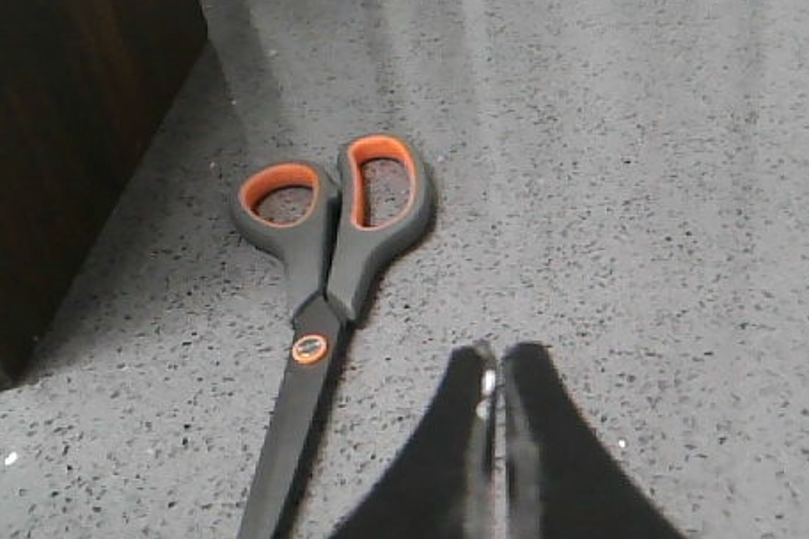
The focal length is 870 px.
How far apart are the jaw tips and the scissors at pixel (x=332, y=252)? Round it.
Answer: roughly 20 cm
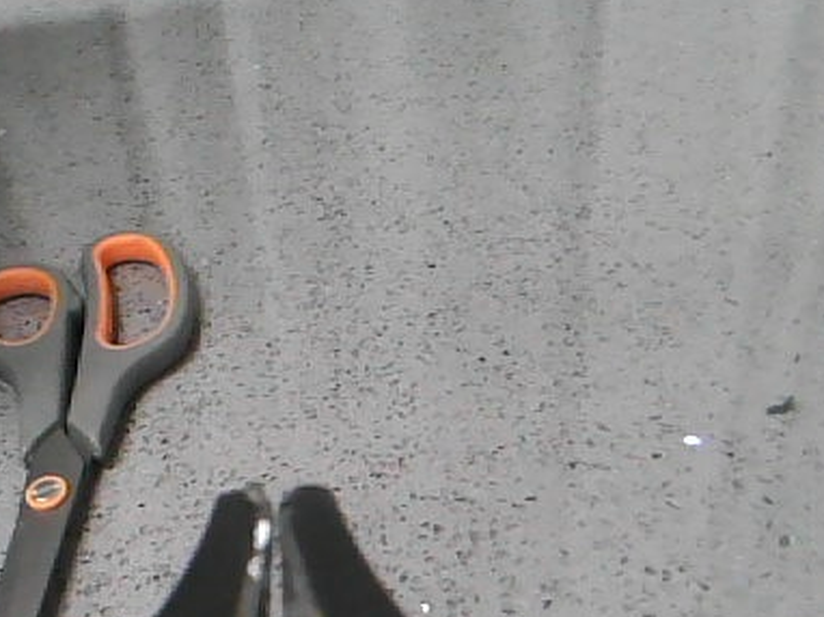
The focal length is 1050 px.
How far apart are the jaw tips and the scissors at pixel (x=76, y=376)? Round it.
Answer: roughly 19 cm
